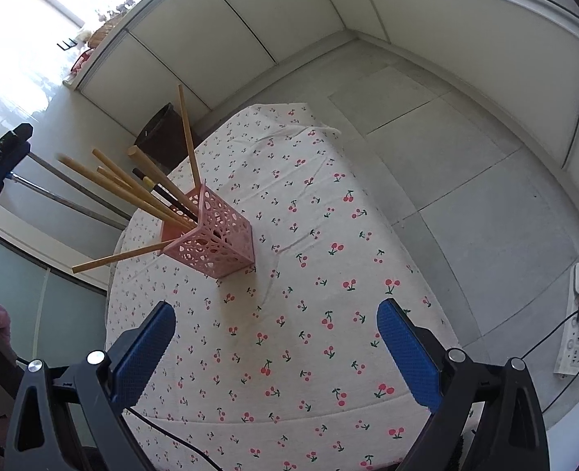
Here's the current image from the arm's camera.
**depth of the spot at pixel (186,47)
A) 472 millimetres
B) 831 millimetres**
B) 831 millimetres

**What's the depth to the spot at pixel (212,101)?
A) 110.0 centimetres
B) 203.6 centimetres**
A) 110.0 centimetres

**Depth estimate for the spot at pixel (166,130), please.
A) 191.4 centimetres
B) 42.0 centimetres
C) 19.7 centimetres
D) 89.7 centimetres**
D) 89.7 centimetres

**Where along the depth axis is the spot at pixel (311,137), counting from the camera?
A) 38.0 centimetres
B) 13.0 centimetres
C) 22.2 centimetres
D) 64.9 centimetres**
A) 38.0 centimetres

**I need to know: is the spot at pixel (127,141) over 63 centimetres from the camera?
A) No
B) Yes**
B) Yes

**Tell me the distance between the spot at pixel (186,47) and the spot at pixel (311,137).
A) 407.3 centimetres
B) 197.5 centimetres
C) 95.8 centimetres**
C) 95.8 centimetres

